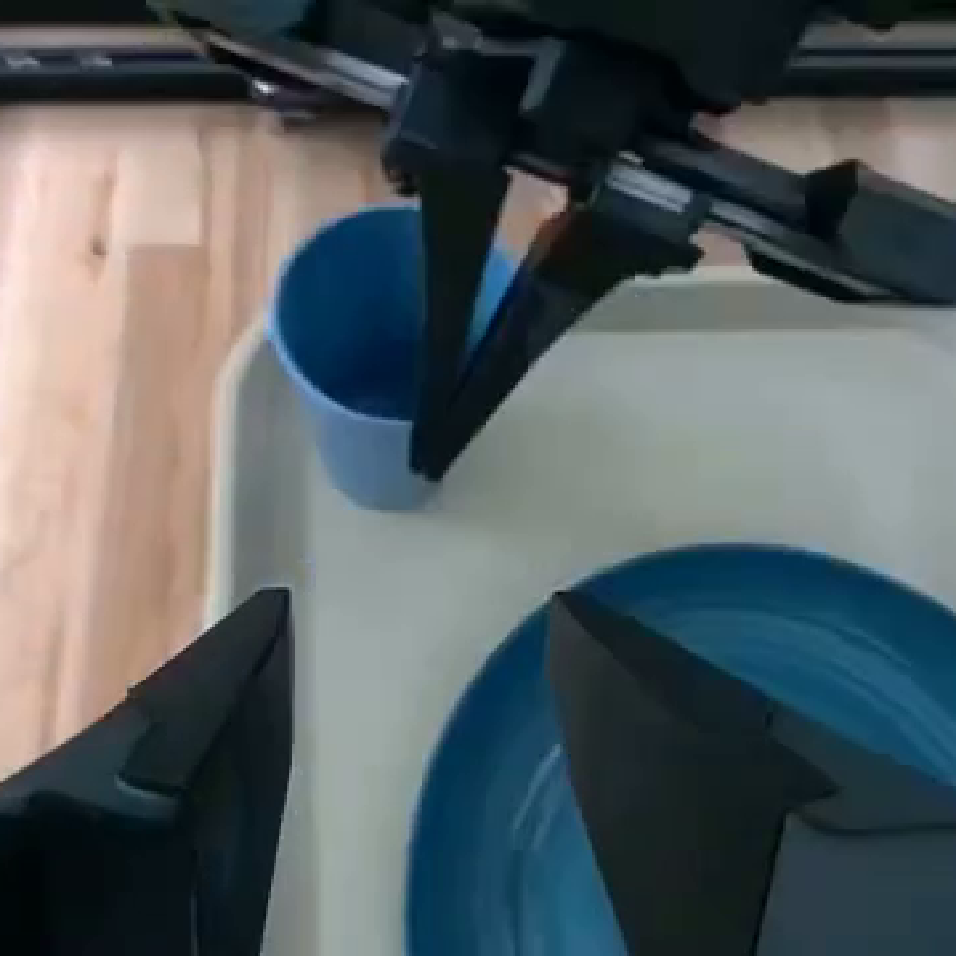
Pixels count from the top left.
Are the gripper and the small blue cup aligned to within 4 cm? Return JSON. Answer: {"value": true}
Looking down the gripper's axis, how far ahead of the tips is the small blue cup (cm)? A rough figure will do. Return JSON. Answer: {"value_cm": 22}
